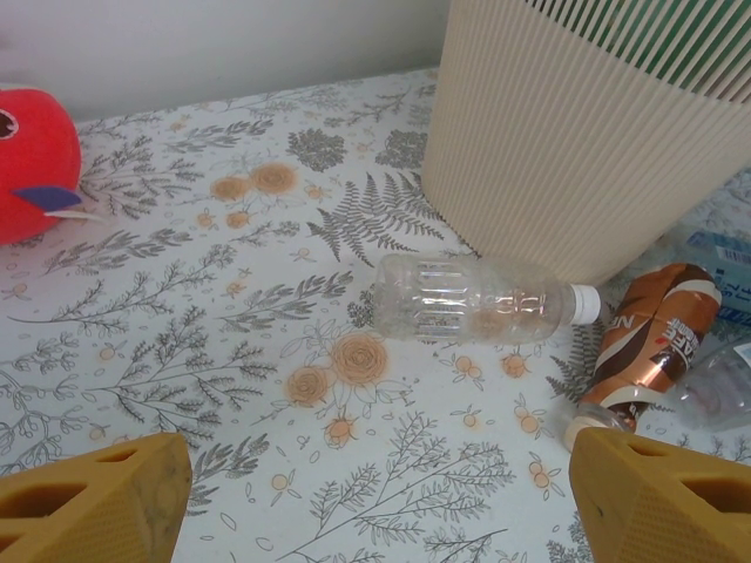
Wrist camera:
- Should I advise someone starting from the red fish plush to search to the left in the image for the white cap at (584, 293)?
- no
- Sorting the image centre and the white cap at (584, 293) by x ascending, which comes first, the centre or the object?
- the centre
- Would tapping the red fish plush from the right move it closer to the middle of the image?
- no
